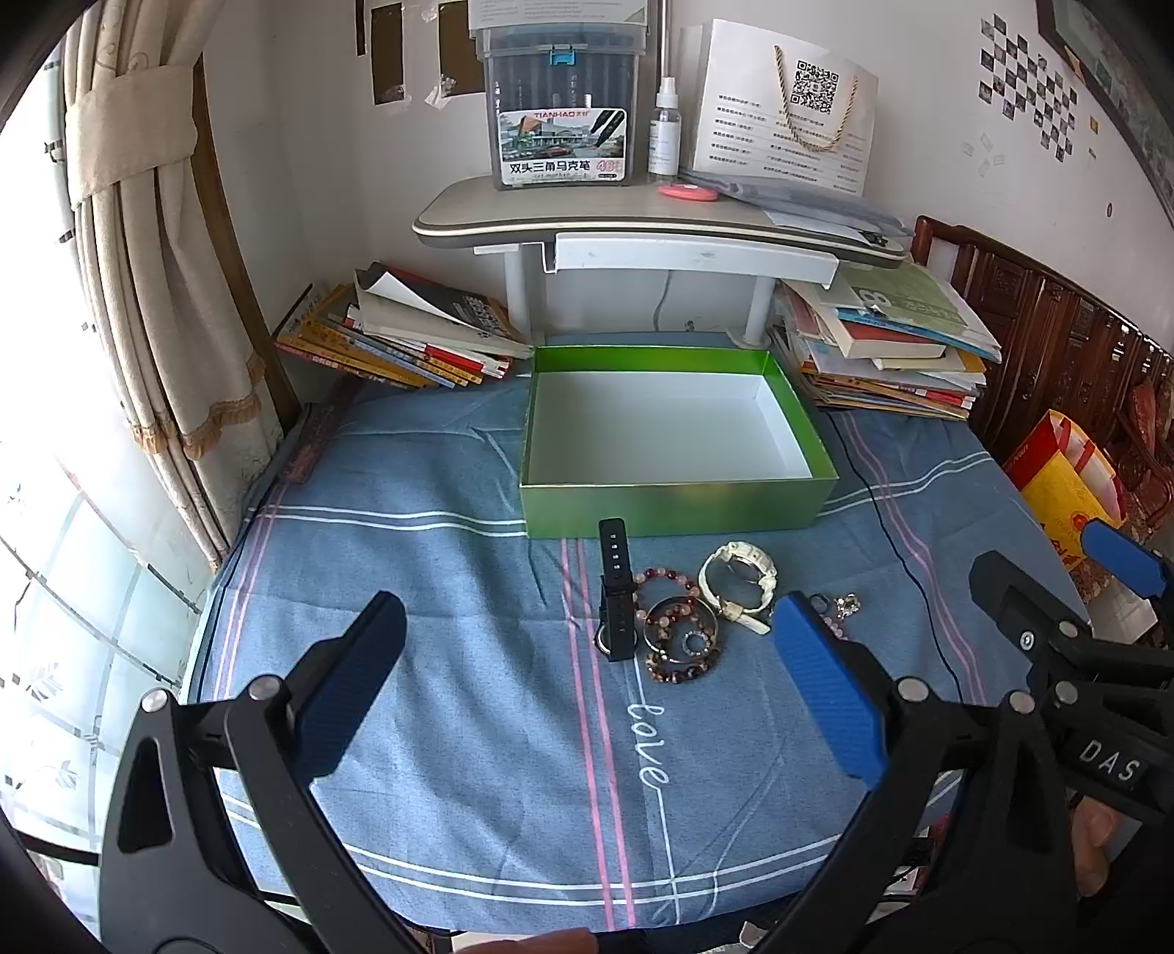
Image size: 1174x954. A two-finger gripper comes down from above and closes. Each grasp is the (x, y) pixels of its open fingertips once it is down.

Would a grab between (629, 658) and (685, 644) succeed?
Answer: No

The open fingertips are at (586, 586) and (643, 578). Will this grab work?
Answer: Yes

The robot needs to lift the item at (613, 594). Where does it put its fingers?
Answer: [[586, 596], [645, 586]]

